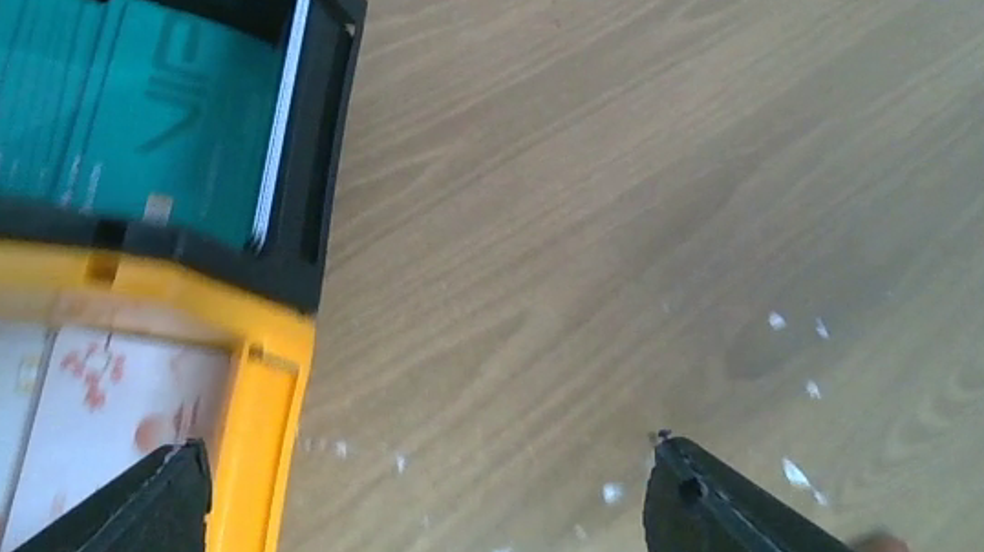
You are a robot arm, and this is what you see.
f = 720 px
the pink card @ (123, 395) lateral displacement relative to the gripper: Left 9 centimetres
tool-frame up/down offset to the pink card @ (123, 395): Down 7 centimetres
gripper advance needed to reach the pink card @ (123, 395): 11 centimetres
